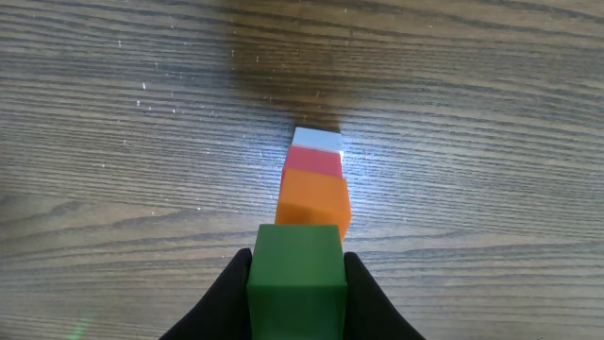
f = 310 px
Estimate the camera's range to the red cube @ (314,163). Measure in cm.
13.4
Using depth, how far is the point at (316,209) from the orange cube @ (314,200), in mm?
4
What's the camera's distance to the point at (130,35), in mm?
158
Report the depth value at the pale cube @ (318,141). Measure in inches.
6.3
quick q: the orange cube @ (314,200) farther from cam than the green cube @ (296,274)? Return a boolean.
True
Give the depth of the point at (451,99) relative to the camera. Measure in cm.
16.3
